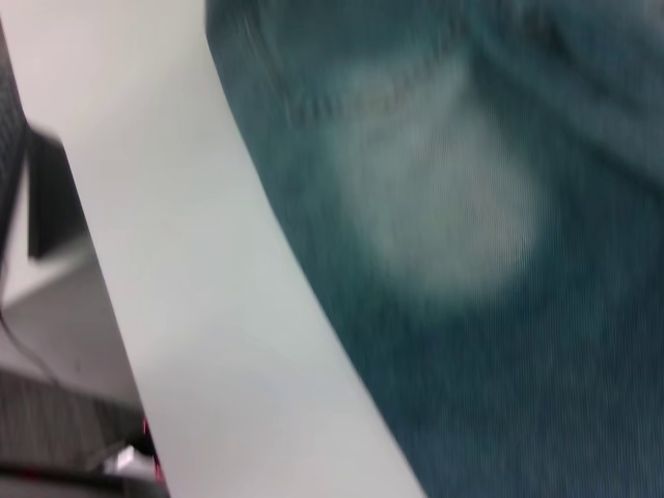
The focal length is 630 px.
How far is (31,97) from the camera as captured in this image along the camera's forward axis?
0.508 meters

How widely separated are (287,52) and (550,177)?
0.644ft

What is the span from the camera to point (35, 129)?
48.6 cm

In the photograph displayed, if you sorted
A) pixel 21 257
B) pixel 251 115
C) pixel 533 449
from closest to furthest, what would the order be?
pixel 533 449 < pixel 251 115 < pixel 21 257

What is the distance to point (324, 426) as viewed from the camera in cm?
29.2

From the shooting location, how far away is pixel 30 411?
133.3 cm

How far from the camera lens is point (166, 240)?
38.2 cm

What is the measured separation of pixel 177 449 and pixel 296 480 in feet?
0.226

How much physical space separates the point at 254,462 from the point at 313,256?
106 millimetres

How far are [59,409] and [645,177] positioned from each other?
1293 millimetres

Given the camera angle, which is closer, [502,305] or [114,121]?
[502,305]

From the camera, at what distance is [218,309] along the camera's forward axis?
0.344 m

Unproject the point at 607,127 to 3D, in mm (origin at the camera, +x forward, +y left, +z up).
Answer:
(300, -127, 59)

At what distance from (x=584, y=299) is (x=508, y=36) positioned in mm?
155

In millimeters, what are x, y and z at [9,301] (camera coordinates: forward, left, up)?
(687, 356, -55)

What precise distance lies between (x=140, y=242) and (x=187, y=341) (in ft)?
0.271

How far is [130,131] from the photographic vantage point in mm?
441

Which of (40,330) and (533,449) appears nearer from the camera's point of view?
(533,449)

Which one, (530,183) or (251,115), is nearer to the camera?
(530,183)

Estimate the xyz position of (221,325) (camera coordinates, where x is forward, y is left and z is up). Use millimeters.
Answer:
(339, 63, -40)

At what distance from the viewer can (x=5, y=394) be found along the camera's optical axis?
1384 millimetres

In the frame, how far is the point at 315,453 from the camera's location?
287mm

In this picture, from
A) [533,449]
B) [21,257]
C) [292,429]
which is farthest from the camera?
[21,257]
